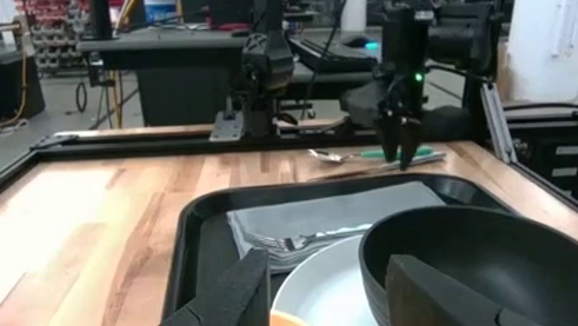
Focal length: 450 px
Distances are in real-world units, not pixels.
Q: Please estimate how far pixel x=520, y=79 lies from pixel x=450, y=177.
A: roughly 379.3 centimetres
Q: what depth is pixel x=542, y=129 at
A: roughly 78.0 centimetres
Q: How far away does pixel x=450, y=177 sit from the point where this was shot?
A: roughly 58.4 centimetres
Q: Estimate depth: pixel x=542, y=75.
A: roughly 377.9 centimetres
